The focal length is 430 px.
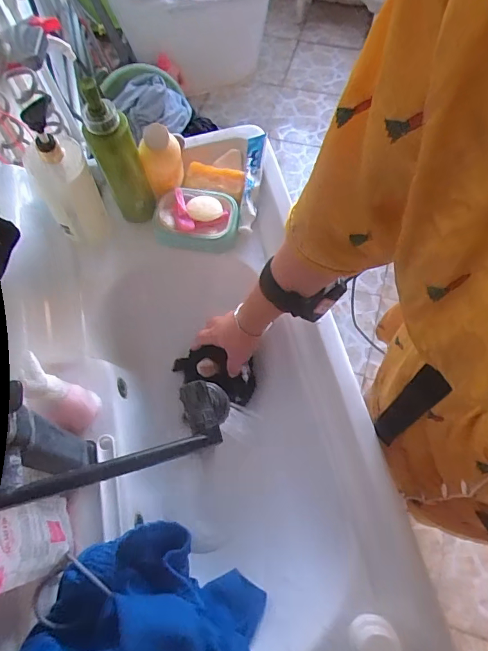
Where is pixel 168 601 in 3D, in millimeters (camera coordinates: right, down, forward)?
(-79, 290, 450)

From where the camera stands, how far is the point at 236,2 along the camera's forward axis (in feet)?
5.666

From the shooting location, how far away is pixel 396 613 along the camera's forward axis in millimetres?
503

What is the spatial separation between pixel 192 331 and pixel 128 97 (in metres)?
0.931

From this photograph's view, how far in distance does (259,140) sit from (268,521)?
0.640 meters

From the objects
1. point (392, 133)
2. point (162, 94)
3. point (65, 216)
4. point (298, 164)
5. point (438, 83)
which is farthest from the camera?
point (298, 164)

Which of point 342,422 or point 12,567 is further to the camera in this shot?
point 342,422

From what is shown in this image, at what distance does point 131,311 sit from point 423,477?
1.717 ft

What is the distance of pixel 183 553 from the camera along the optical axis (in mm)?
558

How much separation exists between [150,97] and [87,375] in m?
1.022

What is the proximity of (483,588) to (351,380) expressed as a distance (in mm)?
997

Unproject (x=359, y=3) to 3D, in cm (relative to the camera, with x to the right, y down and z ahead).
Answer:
(62.3, -174.1, 231.4)

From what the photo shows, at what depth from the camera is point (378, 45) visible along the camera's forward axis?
28.2cm

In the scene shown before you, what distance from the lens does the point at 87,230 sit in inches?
27.78

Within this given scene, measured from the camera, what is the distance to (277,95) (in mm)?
2015

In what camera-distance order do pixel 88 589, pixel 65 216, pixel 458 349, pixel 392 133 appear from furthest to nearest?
1. pixel 65 216
2. pixel 88 589
3. pixel 458 349
4. pixel 392 133

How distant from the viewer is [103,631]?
470mm

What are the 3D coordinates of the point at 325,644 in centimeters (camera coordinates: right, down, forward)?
(9.6, 37.7, 50.5)

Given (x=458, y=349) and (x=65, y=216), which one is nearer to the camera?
(x=458, y=349)

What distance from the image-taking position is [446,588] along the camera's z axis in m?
1.187

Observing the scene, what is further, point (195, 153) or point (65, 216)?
point (195, 153)

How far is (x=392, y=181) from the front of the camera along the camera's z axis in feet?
0.944

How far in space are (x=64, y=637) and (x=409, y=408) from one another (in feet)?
1.452
